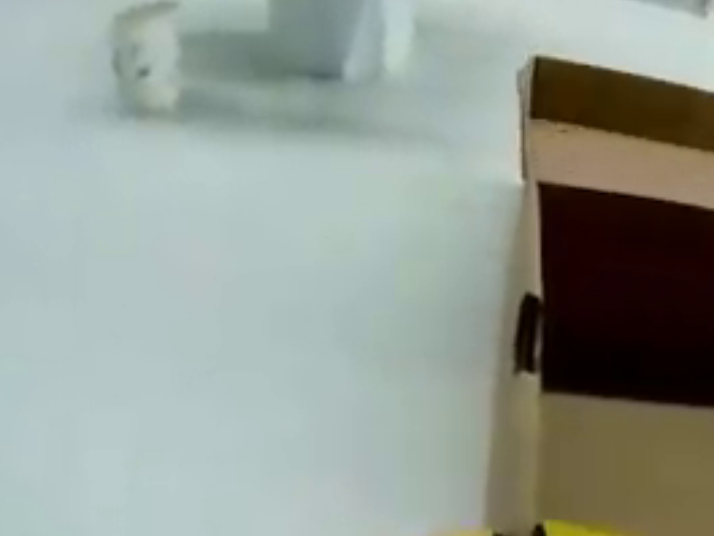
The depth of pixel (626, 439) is 20.9 centimeters.
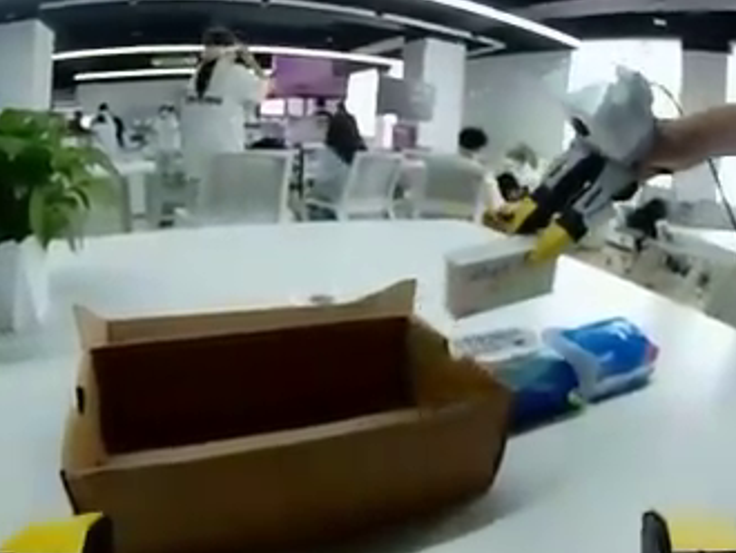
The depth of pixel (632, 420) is 42.8 centimeters.
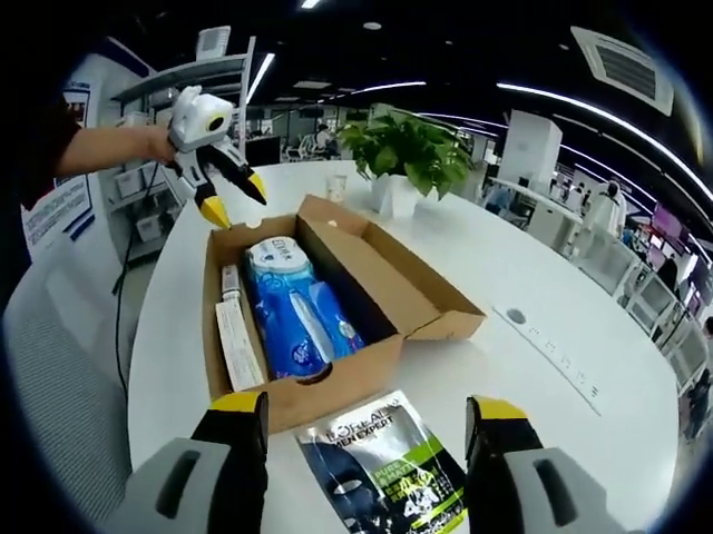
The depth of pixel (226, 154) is 24.5 centimeters.
